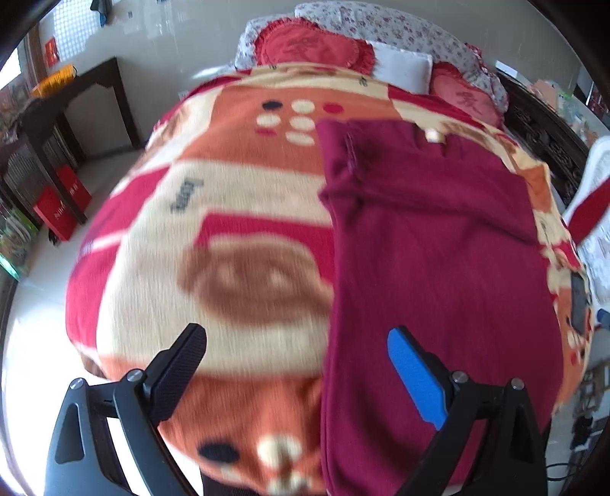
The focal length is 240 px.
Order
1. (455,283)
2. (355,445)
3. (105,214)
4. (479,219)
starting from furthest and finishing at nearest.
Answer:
1. (105,214)
2. (479,219)
3. (455,283)
4. (355,445)

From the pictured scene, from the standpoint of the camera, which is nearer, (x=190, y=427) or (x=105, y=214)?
(x=190, y=427)

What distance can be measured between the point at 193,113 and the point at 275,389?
0.468 meters

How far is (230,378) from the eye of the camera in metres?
0.156

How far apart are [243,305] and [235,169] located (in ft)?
0.580

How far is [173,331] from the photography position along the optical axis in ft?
0.550

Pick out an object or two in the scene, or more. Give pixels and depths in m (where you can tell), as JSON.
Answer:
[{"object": "dark wooden table", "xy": [94, 78]}, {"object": "dark red garment", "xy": [439, 267], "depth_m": 0.213}, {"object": "patterned blanket", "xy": [236, 229], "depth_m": 0.231}, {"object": "white pillow", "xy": [400, 65]}]

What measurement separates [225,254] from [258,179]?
0.110 meters

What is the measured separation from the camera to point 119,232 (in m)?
0.212

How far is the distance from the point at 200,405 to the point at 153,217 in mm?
197

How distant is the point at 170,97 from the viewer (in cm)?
107.1

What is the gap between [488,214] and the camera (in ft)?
0.775

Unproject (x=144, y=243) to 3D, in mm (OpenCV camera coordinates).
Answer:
(-154, -18, 204)

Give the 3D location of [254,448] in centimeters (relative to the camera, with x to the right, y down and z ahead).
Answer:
(-3.2, 14.5, 13.6)

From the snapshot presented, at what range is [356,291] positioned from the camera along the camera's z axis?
0.197 m

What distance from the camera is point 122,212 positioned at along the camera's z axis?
0.239m

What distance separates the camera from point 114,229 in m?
0.219
